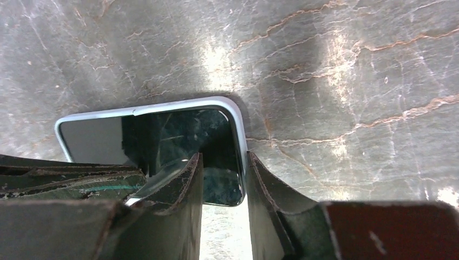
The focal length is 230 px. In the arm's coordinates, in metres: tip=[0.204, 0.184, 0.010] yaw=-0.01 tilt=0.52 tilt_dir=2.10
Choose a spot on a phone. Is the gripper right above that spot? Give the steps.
Phone: at (149, 137)
Spot straight below the gripper: (225, 157)
Error right in the picture ≈ -0.055 m
Error up in the picture ≈ 0.006 m
Picture right, in the arm's axes = (cos(yaw), sin(yaw)) = (cos(-0.01), sin(-0.01)) = (1.000, -0.010)
Picture up, in the arm's axes = (-sin(yaw), cos(yaw)) = (0.010, 1.000)
Move = error right * picture right + error up * picture up = -0.055 * (1.000, -0.010) + 0.006 * (0.010, 1.000) = (-0.055, 0.007) m
New position = tip + move = (0.204, 0.184) + (-0.055, 0.007) = (0.149, 0.191) m
Length of the move = sqrt((-0.055)^2 + 0.007^2) = 0.055 m
Lined up (within 0.02 m)? 0.055 >= 0.02, so no
